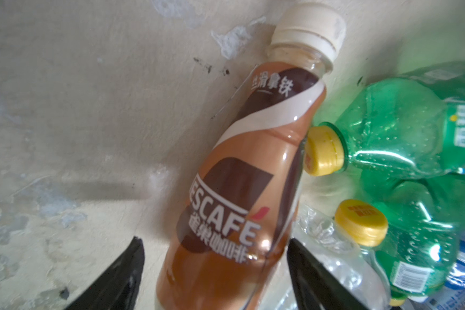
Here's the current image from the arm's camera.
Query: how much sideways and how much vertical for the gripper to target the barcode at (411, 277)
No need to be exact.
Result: 153 millimeters to the right and 61 millimeters down
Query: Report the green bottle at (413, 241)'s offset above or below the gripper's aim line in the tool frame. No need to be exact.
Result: 28 millimeters down
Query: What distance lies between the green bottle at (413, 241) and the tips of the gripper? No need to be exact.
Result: 147 millimeters
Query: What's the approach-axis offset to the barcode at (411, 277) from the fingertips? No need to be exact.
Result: 18 millimeters
